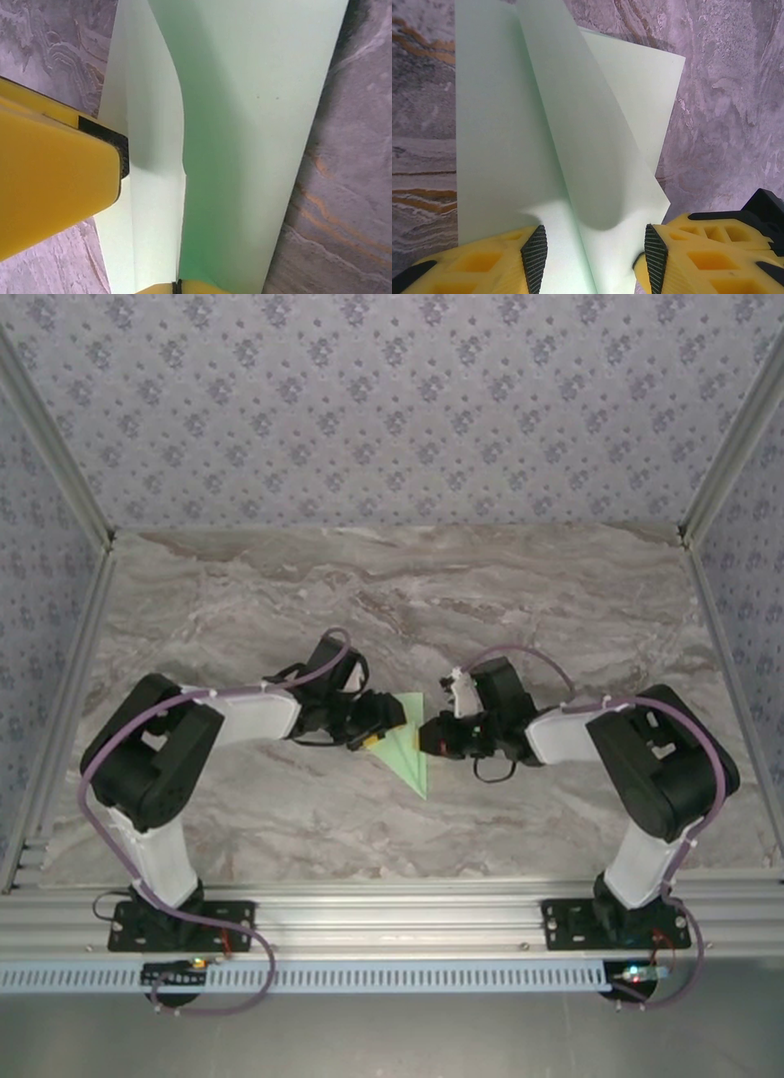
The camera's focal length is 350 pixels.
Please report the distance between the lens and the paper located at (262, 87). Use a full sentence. The camera depth at the paper located at (262, 87) is 9.1 cm.
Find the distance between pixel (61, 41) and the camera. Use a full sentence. Pixel (61, 41) appears at a camera distance of 17.2 cm.
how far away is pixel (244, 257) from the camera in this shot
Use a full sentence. The camera depth at pixel (244, 257) is 9.3 cm.
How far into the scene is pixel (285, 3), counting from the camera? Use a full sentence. The depth of pixel (285, 3) is 8.6 cm.
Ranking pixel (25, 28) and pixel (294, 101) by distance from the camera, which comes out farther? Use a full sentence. Depth comparison of pixel (25, 28) and pixel (294, 101): the farther is pixel (25, 28).
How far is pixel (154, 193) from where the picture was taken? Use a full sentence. As far as I can tell, pixel (154, 193) is 11.9 cm from the camera.
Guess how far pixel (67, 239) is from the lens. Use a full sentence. As far as I can tell, pixel (67, 239) is 16.5 cm from the camera.
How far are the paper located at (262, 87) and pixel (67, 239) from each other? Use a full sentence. In the real scene, the paper located at (262, 87) and pixel (67, 239) are separated by 12.4 cm, point to point.
